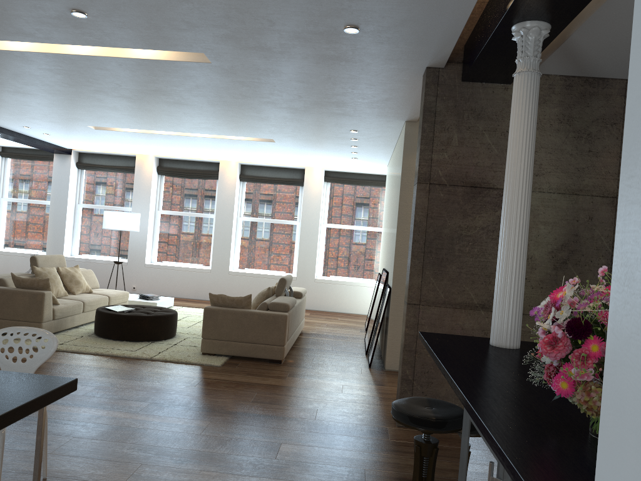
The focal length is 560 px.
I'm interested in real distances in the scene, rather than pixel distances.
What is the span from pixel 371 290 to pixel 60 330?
631 cm

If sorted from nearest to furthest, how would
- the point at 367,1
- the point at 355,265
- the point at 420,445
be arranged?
the point at 420,445 < the point at 367,1 < the point at 355,265

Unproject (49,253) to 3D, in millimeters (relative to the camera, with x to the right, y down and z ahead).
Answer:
(-5906, 294, 12110)

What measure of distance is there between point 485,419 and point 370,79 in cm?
384

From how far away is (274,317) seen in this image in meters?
6.51

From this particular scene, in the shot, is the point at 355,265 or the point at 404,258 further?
the point at 355,265

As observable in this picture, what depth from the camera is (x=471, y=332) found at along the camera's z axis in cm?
458

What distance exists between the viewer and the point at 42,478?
3.18 metres

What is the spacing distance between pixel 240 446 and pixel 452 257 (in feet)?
7.27

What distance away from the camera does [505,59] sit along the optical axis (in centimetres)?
400

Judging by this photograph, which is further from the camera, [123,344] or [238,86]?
[123,344]

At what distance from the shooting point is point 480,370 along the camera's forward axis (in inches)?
104

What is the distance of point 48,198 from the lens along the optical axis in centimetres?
1250

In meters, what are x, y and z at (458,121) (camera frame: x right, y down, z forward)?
(1.14, -0.99, 4.59)

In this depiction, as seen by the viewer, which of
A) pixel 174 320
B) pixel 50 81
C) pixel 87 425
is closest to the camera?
pixel 87 425

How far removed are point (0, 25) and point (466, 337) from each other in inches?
170

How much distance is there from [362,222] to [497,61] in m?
8.05

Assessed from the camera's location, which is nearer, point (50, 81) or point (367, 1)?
point (367, 1)

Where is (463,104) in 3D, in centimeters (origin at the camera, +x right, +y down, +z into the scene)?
(118, -112, 459)

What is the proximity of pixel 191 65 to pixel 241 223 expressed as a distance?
718cm

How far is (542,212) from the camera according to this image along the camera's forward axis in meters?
4.54

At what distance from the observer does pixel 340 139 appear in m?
8.24

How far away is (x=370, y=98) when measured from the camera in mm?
5761
